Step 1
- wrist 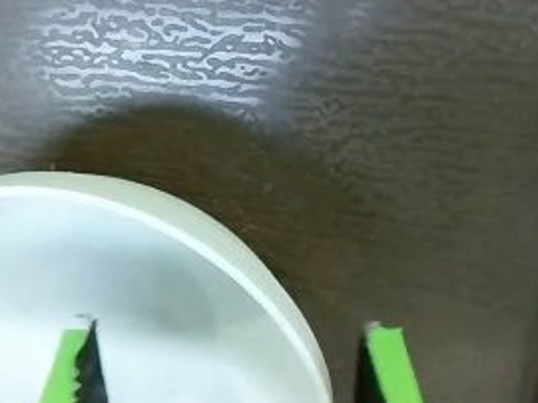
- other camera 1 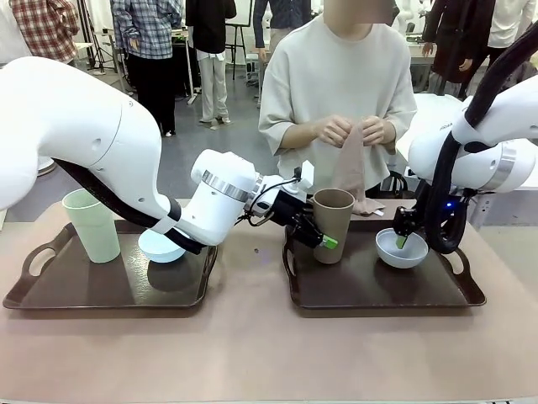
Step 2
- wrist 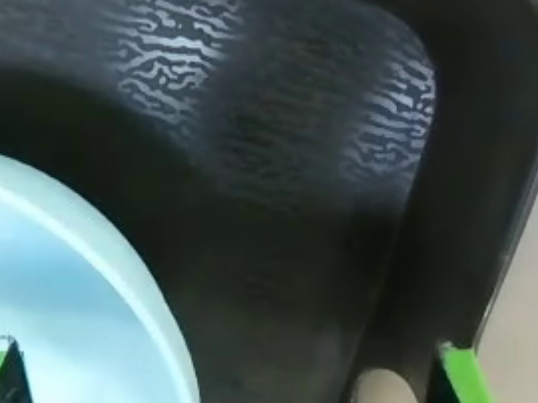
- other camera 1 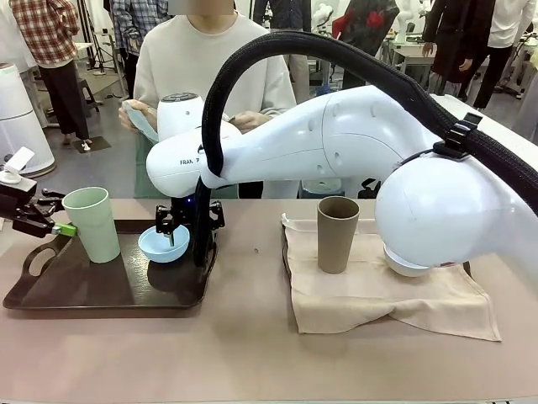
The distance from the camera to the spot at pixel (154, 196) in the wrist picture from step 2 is 17.0 cm.
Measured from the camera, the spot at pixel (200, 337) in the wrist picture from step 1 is 16.5 cm away.
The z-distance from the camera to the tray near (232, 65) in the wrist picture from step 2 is 15.9 cm.
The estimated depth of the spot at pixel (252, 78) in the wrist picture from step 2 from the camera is 16.0 cm.
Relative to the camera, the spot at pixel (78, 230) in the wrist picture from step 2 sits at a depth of 11.3 cm.
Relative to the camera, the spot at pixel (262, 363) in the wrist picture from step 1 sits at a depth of 16.3 cm.
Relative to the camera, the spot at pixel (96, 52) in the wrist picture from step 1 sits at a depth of 16.9 cm.
